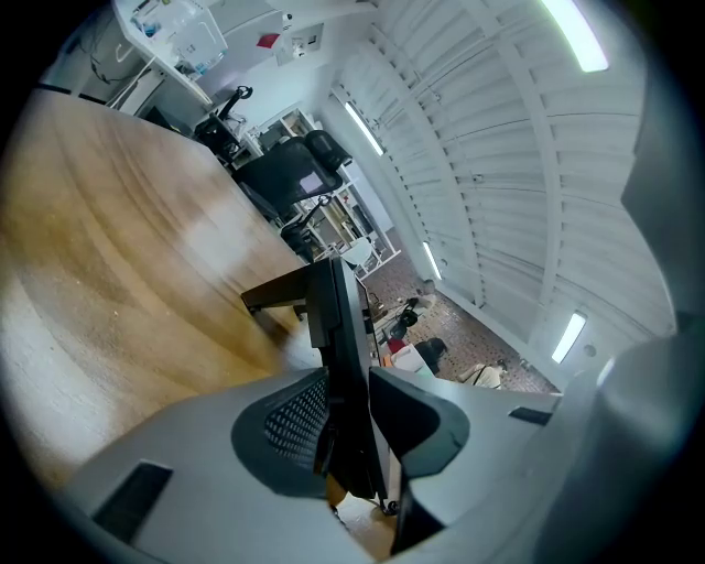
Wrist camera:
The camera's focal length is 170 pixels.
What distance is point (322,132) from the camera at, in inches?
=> 32.3 inches.
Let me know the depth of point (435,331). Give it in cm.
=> 360.1 centimeters.
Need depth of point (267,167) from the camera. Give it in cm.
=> 76.5 centimeters.
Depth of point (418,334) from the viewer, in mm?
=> 3787 millimeters.
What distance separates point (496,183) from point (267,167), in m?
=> 2.463 meters.
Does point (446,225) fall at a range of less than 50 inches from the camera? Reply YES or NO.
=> NO.
